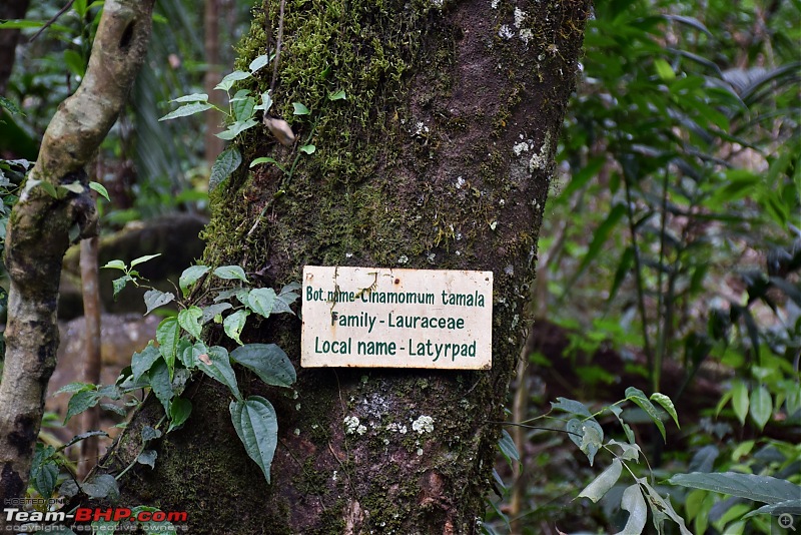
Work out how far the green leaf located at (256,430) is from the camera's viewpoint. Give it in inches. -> That's 54 inches.
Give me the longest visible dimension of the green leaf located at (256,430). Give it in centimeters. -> It measures roughly 13 centimeters.
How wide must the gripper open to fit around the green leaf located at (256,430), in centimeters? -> About 7 centimeters across.
